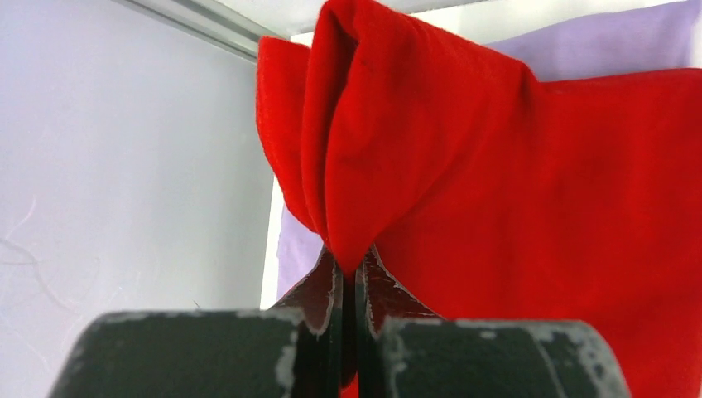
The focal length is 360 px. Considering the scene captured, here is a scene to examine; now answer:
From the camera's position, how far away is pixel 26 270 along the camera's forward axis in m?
0.268

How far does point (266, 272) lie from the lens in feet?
1.282

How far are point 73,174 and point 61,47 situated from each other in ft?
0.316

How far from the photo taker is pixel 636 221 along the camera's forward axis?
0.594 feet

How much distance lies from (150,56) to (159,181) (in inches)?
4.47

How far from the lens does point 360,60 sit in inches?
4.36

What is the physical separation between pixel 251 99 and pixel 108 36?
0.495 ft

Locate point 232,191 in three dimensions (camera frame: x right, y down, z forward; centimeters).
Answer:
(-14.3, -1.1, 41.1)

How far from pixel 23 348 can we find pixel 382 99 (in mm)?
337

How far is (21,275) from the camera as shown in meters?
0.265

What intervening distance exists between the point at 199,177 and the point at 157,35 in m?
0.138

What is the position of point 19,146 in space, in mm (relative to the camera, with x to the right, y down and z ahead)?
(-244, -39, 256)

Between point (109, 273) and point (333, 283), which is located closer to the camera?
point (333, 283)

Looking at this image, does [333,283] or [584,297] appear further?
[584,297]

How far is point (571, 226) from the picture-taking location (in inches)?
7.58

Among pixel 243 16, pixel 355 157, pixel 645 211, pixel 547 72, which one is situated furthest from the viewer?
pixel 243 16

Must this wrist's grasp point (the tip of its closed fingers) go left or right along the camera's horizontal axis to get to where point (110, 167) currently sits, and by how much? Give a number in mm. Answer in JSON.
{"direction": "left", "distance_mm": 210}

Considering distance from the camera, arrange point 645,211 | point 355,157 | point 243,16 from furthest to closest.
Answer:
point 243,16 > point 645,211 > point 355,157

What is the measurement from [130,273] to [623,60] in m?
0.407

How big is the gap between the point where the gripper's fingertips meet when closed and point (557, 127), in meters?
0.136

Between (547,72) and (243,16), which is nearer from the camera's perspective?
(547,72)

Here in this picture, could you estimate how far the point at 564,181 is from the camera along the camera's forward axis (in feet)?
0.644

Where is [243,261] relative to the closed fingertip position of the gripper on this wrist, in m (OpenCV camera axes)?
(-0.135, 0.056, 0.286)

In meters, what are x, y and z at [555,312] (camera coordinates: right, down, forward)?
(0.104, 0.058, 0.186)

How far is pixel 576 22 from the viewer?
206 mm

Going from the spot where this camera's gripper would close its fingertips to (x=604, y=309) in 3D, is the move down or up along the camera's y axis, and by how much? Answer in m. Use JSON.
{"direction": "down", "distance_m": 0.037}

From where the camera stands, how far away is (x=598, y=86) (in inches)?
7.67
